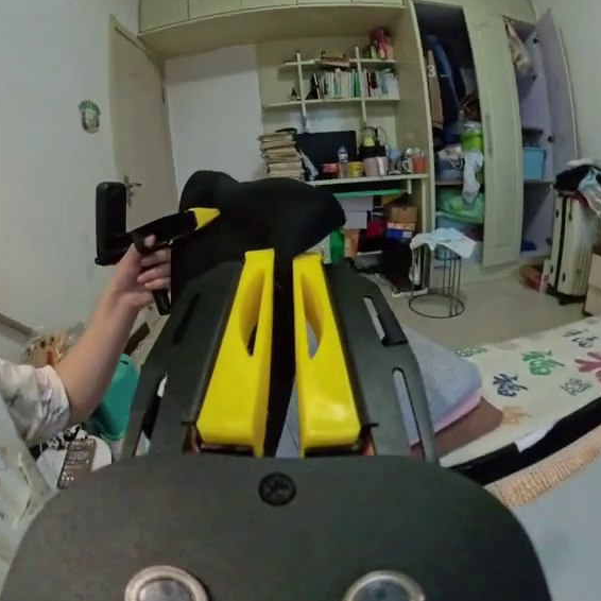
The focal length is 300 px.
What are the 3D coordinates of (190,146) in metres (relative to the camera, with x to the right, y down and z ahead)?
(-1.036, -1.440, 2.456)

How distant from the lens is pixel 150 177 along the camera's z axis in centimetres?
208.7

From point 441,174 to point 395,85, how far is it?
92.9 cm

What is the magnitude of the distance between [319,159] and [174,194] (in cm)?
139.8

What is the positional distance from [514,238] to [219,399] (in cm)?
295.6

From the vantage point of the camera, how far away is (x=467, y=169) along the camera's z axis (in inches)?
80.58

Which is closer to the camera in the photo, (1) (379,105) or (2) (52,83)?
(2) (52,83)

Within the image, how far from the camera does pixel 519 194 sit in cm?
208.6

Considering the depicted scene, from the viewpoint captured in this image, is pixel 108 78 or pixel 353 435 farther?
pixel 108 78

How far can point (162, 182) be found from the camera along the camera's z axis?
7.669 ft

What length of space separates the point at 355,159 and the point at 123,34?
2.153 metres

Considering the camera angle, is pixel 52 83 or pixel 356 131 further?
pixel 356 131

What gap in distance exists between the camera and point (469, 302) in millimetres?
2125

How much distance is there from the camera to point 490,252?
7.523 ft

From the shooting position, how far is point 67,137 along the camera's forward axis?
111.0 cm

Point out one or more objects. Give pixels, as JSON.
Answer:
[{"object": "patterned quilted bed", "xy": [589, 363]}, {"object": "black cotton t-shirt", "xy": [271, 209]}]

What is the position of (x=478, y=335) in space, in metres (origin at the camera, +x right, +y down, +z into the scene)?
(1.140, 0.246, 1.750)

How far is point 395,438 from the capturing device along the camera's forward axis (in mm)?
63
